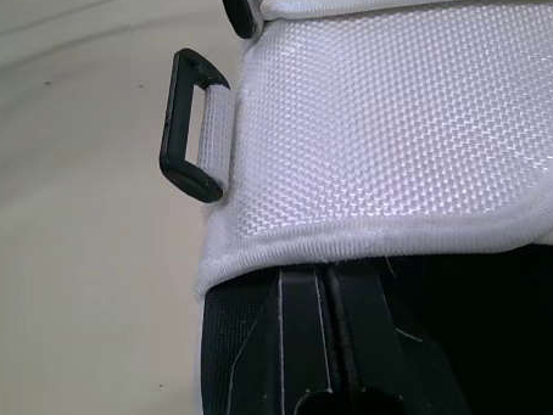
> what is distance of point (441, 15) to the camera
~10.3 cm
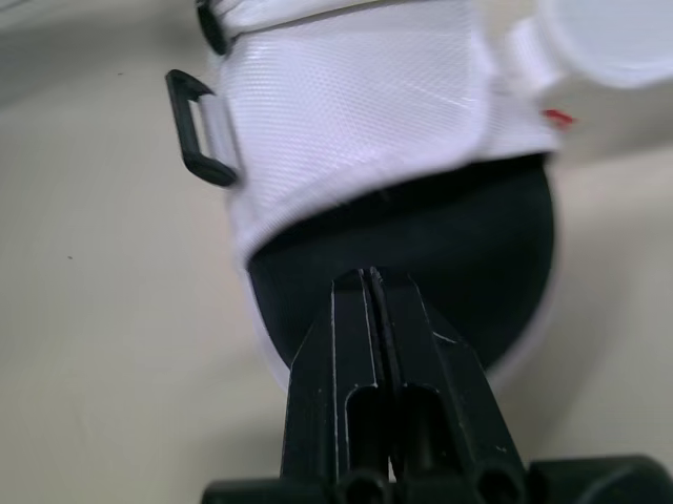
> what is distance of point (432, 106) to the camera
~9.9 cm
